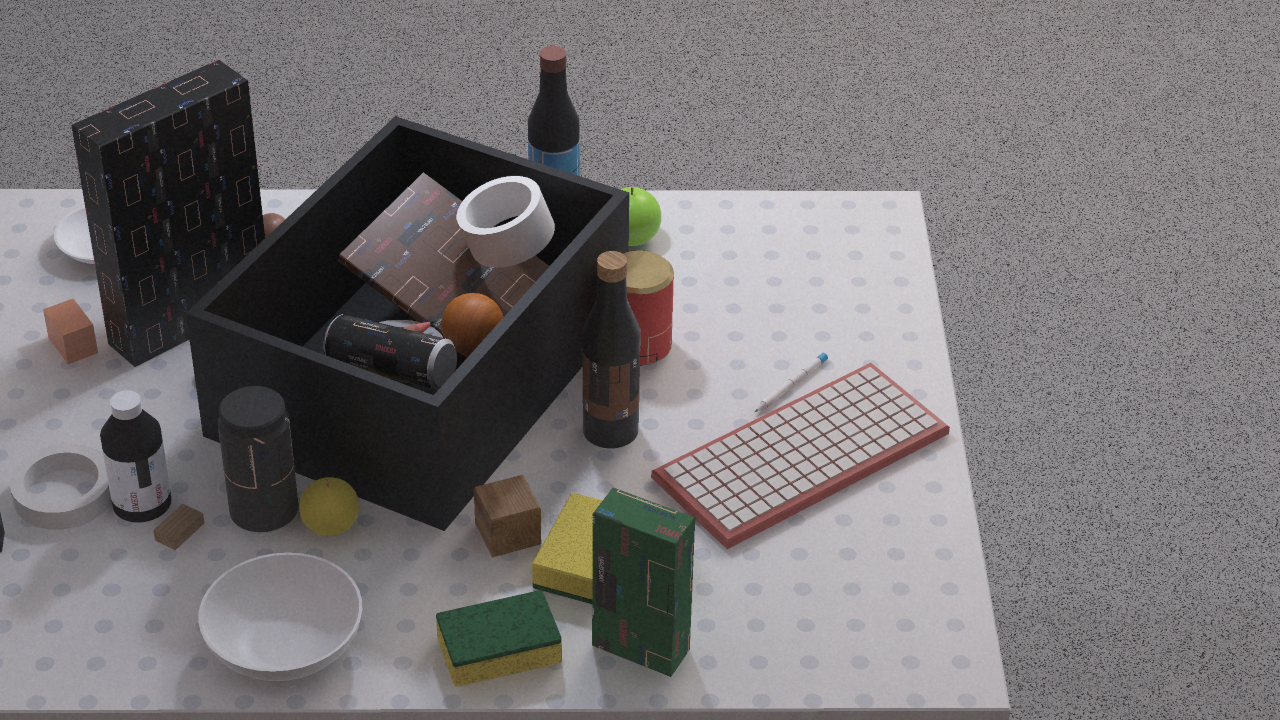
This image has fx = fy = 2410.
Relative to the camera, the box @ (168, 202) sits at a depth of 2.6 metres.
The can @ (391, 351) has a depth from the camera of 2.4 metres.
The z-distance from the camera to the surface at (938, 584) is 2.4 metres.
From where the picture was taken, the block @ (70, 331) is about 2.6 metres away.
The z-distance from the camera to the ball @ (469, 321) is 2.5 metres.
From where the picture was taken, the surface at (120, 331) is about 2.6 metres away.
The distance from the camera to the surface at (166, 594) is 2.4 metres.
